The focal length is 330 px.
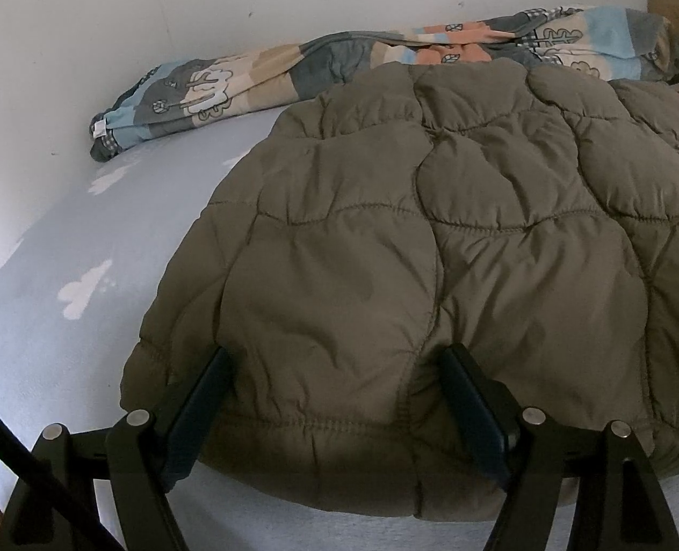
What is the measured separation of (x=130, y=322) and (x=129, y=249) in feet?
0.433

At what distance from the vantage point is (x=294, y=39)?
94.0 cm

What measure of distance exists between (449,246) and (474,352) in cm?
4.5

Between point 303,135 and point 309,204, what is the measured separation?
9.4cm

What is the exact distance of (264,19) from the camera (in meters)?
0.888

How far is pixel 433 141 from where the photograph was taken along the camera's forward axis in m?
0.178

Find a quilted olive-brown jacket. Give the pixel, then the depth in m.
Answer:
[446, 245], 0.129 m

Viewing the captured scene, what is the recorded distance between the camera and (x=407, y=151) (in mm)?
173

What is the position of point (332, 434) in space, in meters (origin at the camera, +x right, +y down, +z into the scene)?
(-0.002, 0.052, 0.099)

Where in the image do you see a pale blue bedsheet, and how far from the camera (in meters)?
(69, 245), 0.384 meters

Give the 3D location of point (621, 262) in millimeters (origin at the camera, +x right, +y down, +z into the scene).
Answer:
(115, -4, 99)

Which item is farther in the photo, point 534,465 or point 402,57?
point 402,57

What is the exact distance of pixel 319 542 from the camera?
123 millimetres

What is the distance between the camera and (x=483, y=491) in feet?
0.267

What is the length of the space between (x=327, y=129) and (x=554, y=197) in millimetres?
157

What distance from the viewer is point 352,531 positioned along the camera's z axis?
126mm

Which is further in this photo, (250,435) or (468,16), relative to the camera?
(468,16)

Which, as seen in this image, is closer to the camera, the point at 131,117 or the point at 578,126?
the point at 578,126

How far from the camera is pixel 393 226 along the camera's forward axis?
0.140m
